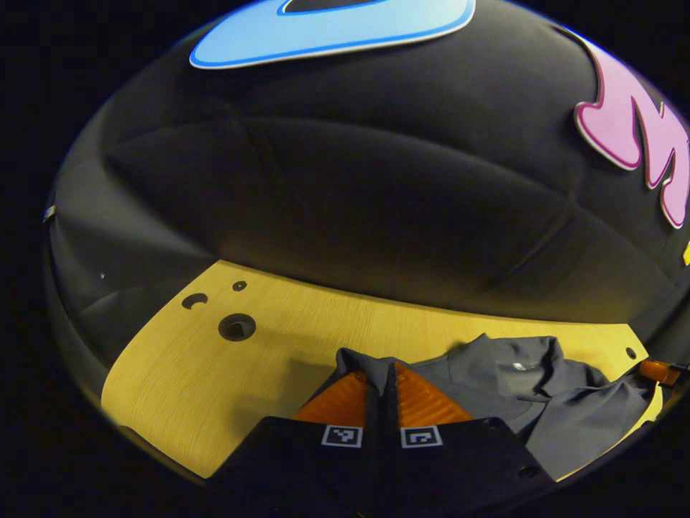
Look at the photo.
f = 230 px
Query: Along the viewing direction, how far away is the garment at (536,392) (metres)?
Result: 0.180
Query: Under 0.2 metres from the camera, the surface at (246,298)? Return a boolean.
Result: False
